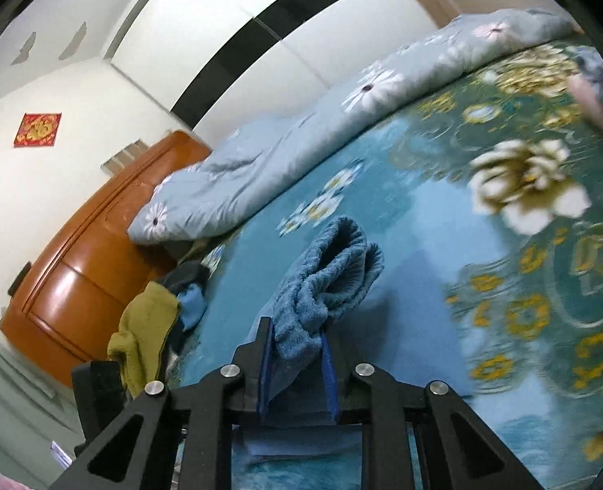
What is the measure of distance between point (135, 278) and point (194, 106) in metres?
1.552

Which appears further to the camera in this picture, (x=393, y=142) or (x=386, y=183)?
(x=393, y=142)

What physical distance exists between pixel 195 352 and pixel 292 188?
0.492 metres

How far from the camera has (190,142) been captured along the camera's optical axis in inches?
62.85

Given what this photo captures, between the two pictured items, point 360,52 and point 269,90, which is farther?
point 269,90

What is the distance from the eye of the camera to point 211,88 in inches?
62.54

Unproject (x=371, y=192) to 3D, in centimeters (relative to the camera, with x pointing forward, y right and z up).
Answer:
(39.0, 11.5, 8.8)

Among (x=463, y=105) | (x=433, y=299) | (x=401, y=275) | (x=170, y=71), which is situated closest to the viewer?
(x=433, y=299)

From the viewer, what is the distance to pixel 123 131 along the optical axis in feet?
4.273

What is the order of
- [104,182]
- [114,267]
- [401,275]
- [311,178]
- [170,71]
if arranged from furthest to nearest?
[170,71] > [104,182] > [114,267] > [311,178] > [401,275]

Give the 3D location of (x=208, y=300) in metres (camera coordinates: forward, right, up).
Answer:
(0.591, -0.238, -0.142)

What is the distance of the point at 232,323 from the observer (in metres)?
0.430

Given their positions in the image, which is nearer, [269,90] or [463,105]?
[463,105]

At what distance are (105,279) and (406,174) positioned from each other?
1.074 m

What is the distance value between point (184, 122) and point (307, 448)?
90.92 inches

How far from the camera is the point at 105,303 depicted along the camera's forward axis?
2.391 ft

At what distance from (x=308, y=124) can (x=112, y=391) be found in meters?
0.851

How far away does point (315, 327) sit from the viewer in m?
0.102

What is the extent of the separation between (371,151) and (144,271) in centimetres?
99.4

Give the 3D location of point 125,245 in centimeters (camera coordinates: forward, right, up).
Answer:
(89.8, -78.1, 0.9)

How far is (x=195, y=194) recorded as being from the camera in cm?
91.8

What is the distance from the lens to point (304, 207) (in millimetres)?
546

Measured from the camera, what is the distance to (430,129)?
37.7cm
